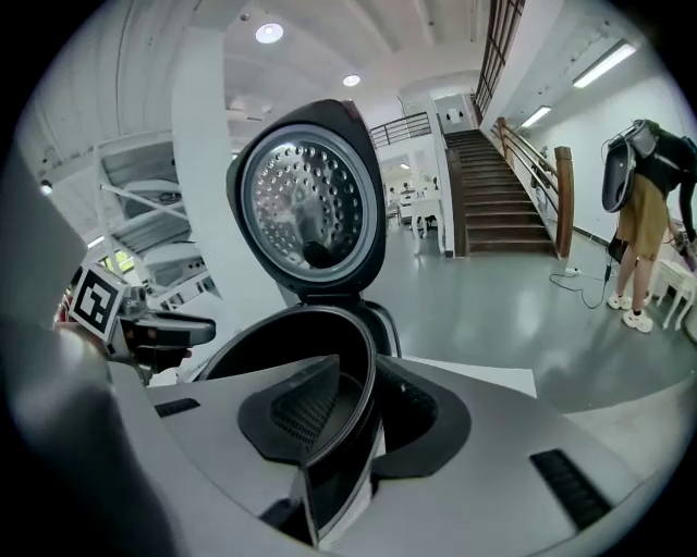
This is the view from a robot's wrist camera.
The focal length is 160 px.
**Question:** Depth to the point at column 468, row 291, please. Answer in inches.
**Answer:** Approximately 53.0 inches

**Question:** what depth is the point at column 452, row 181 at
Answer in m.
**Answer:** Approximately 1.533 metres

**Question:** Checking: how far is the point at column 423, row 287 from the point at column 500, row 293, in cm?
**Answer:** Approximately 73.5 centimetres

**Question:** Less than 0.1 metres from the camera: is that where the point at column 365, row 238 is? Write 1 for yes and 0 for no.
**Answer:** 0

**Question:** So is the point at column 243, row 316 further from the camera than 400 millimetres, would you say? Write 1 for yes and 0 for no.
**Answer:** 1

